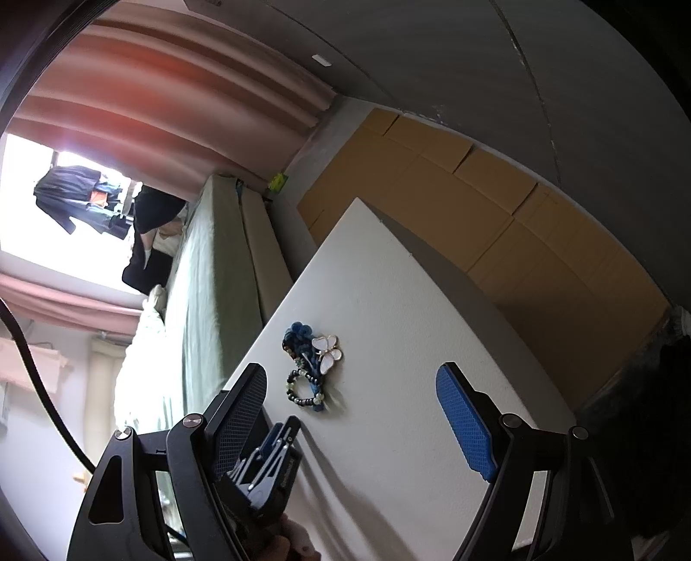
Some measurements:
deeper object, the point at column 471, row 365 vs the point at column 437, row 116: point at column 437, row 116
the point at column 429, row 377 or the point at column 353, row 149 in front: point at column 429, row 377
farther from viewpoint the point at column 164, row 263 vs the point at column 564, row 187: point at column 164, row 263
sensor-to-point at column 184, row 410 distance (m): 0.692
